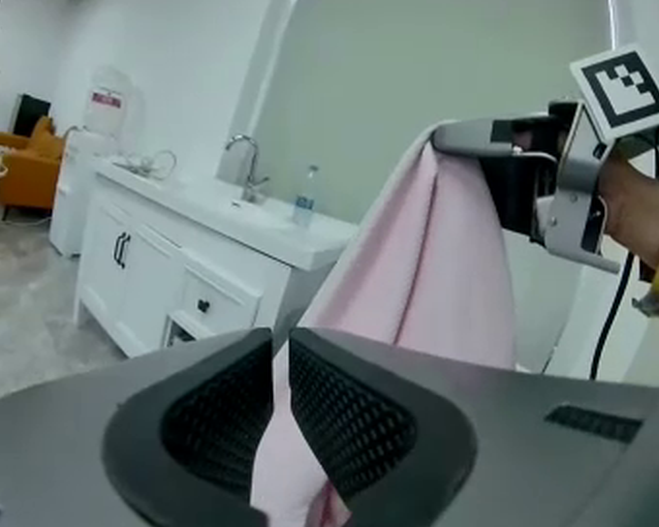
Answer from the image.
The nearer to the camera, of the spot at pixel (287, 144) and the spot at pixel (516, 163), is the spot at pixel (516, 163).
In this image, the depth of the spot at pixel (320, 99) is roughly 46.8 inches.
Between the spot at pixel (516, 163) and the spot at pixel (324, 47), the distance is 52.0 inches.
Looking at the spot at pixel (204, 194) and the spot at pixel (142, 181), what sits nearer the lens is the spot at pixel (142, 181).
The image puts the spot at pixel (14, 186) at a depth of 54.6 inches.
